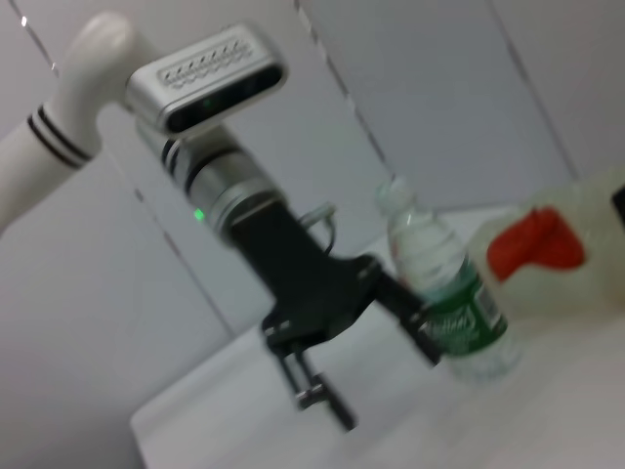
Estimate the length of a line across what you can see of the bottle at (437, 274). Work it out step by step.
Real size ≈ 17.9 cm
Edges: (386, 185), (496, 377)
Size in the image = √((496 - 386)² + (377 - 185)²) = 221 px
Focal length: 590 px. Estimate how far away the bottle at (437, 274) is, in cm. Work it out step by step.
Distance = focal length × real size / size in the image = 590 × 17.9 / 221 = 47.8 cm
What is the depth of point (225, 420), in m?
0.70
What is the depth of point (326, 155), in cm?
107.1
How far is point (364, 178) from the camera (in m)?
1.10
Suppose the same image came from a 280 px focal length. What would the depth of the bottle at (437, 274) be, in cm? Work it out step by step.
Distance = focal length × real size / size in the image = 280 × 17.9 / 221 = 22.7 cm
